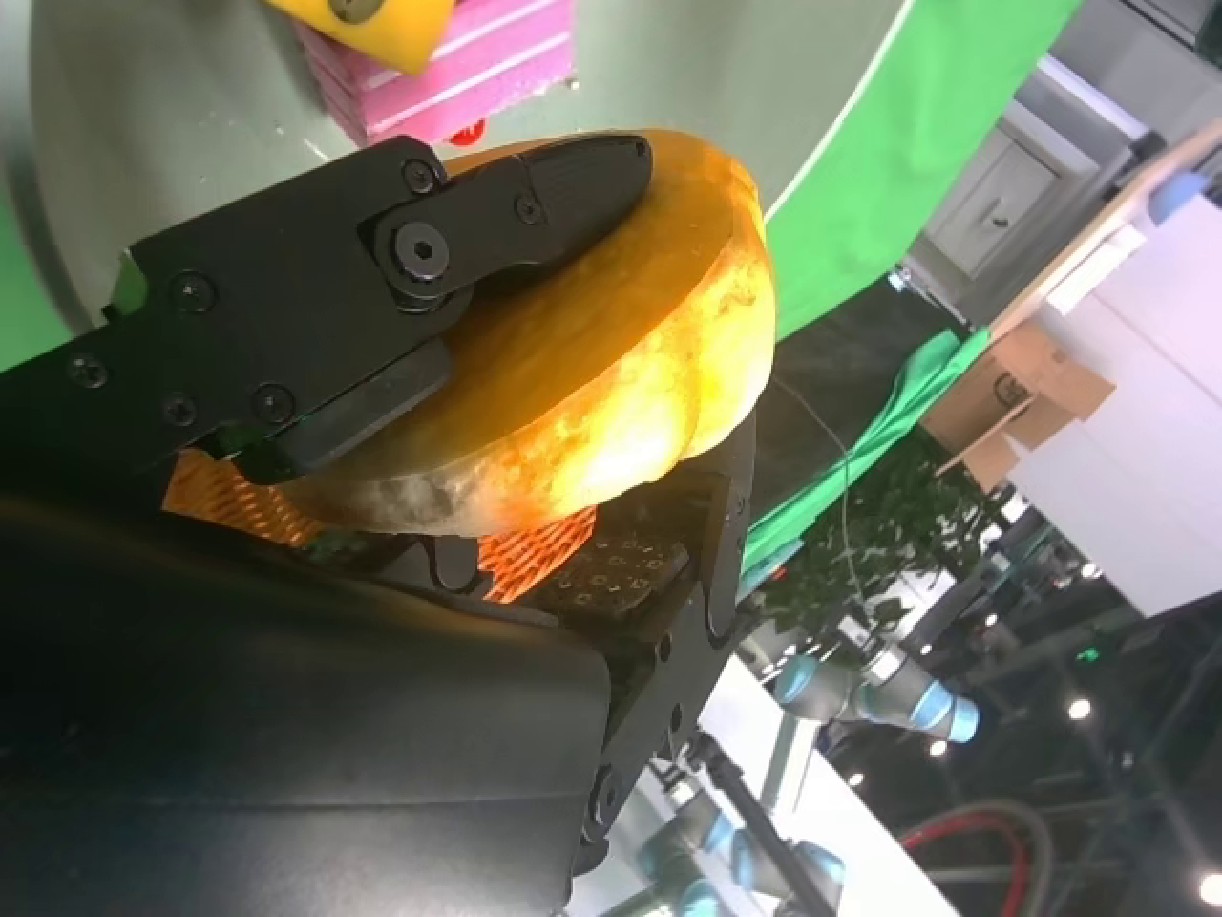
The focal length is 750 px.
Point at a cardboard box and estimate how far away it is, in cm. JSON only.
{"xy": [1024, 390], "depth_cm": 227.5}
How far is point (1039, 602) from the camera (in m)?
5.693
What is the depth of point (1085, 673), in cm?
555.3
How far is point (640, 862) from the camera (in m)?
1.433
